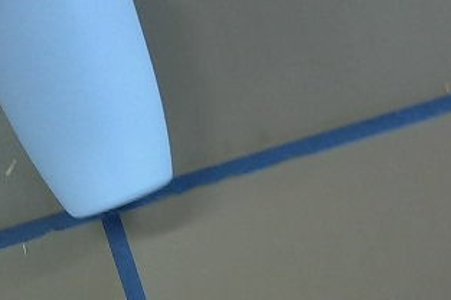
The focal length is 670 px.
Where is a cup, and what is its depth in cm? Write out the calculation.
Location: (55, 32)
Endpoints: (5, 110), (148, 58)
Span in the image = √((148 - 5)² + (110 - 58)²) = 152 px
Physical span ≈ 6.8 cm
Depth = focal length × physical span / span in the image = 670 × 6.8 / 152 = 30.0 cm
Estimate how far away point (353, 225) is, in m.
0.364
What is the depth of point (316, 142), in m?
0.361
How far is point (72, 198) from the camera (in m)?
0.305
